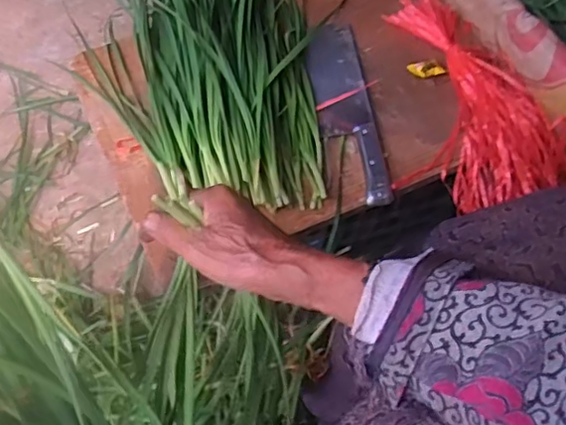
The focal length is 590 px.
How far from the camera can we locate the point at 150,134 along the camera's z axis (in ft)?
2.322

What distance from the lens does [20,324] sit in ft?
1.226

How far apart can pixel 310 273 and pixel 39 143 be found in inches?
32.68

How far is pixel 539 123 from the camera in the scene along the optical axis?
743 mm

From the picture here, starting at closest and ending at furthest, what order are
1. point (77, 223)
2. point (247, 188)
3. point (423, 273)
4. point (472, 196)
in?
point (423, 273), point (247, 188), point (472, 196), point (77, 223)

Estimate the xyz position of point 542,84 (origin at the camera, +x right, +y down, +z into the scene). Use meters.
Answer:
(0.324, -0.159, 0.737)

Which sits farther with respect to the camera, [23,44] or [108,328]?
[23,44]

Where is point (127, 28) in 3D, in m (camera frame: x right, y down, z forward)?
(-0.209, -0.248, 0.794)

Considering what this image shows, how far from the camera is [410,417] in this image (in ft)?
1.333

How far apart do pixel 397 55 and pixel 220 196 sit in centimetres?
46.0

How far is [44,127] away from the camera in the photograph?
3.566 ft

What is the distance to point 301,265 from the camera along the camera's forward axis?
398 millimetres

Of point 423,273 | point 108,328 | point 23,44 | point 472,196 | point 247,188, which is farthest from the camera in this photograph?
point 23,44

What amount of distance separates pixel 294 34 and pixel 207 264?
18.74 inches

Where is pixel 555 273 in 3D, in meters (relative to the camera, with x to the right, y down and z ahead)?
(0.200, 0.045, 0.434)

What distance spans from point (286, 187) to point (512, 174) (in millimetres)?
276

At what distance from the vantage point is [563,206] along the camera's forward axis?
1.548 ft

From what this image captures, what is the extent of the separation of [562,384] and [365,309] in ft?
0.393

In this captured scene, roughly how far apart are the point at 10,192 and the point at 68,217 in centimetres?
10.9

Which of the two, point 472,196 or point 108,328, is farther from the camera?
point 108,328

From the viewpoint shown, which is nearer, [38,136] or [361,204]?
[361,204]

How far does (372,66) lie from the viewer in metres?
0.787

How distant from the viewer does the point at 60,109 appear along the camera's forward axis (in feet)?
3.674
